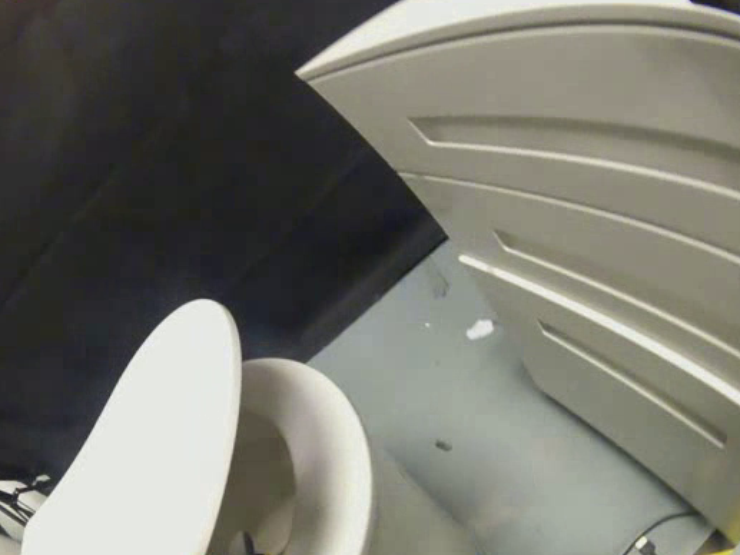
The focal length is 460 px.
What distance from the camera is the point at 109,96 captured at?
2.297 feet

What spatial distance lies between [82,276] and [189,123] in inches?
16.21

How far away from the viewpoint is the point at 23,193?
0.69m

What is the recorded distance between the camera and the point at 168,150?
0.79 m

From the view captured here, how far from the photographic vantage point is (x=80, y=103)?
26.80 inches

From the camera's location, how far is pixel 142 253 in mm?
831

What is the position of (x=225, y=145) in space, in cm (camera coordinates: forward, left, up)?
(82.7, 25.6, 30.1)

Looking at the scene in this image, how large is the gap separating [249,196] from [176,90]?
286 millimetres

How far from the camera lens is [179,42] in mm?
719

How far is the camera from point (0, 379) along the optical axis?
766 mm

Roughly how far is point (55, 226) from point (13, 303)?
8.50 inches

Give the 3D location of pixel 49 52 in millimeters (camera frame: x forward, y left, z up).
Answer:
(613, 529, 539)

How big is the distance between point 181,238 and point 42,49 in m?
0.55

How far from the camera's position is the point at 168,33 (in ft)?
2.31

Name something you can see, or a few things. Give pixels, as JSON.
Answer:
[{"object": "white seat ring", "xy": [331, 472]}, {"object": "pale grey floor", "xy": [524, 444]}, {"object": "grey panelled door", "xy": [639, 229]}]
